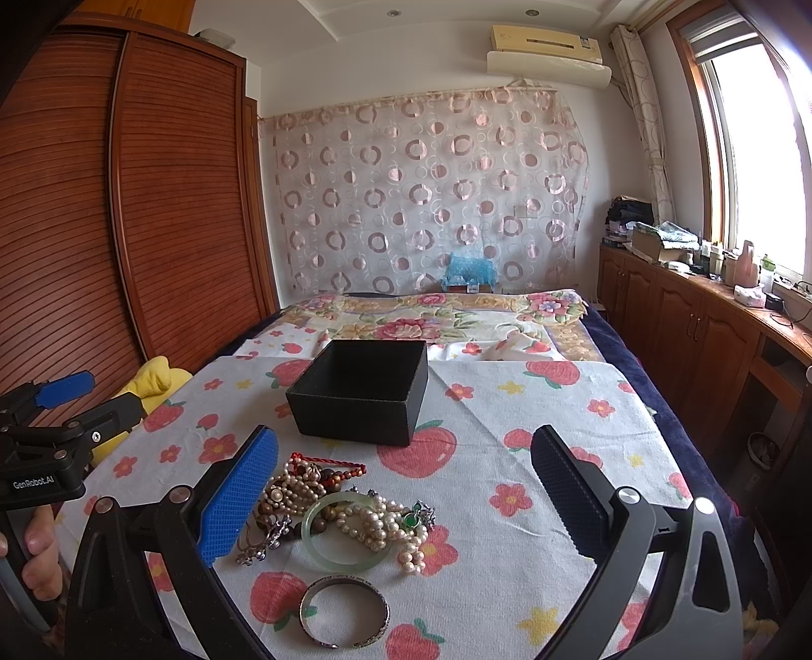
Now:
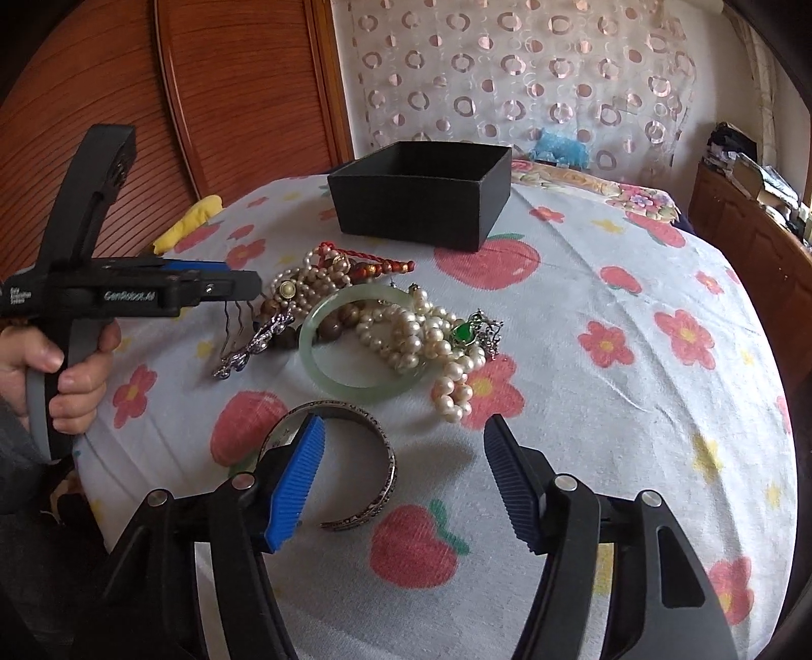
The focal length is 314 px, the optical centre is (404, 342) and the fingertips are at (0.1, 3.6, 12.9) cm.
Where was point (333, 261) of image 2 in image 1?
[306, 471]
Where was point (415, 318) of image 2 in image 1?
[378, 516]
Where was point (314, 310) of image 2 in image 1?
[305, 515]
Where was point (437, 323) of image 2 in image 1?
[393, 517]
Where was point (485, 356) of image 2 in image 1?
[427, 530]
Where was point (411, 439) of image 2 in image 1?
[392, 588]
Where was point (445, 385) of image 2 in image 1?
[406, 557]
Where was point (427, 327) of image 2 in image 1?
[386, 521]
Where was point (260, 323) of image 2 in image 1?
[262, 522]
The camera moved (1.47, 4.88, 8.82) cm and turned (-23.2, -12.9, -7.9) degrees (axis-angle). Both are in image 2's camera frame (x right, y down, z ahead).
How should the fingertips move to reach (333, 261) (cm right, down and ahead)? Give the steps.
Match in image 1: (306, 471)
Lens distortion: too large to triangulate
Depth by eye ~ 20.0 cm
Right of the camera ~ -4.7 cm
Down from the camera ~ -5.4 cm
Offset = (right, down, depth) - fingertips = (-4.7, -5.4, 20.0) - (0.1, 3.6, 12.9) = (-4.8, -9.0, 7.1) cm
Would closing now pinch that exact spot? no
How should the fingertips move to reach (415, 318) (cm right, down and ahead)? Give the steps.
Match in image 1: (378, 516)
Lens distortion: too large to triangulate
Depth by eye ~ 15.6 cm
Right of the camera = (x - centre x) * depth / focal length = (415 - 404) * 15.6 / 314 = 0.5 cm
Down from the camera = (y - centre y) * depth / focal length = (318 - 342) * 15.6 / 314 = -1.2 cm
Offset = (right, down, depth) - fingertips = (0.5, -1.2, 15.6) - (0.1, 3.6, 12.9) = (0.4, -4.8, 2.7) cm
Would closing now pinch that exact spot? no
